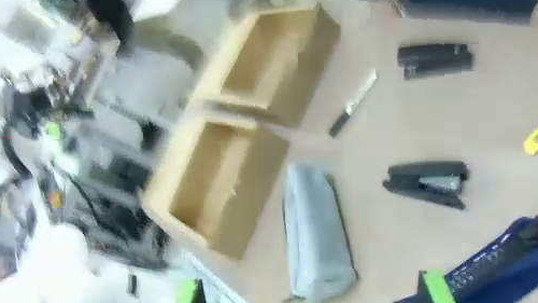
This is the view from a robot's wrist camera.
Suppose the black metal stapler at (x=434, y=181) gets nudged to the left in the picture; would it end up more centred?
yes
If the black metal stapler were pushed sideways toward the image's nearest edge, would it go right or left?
right
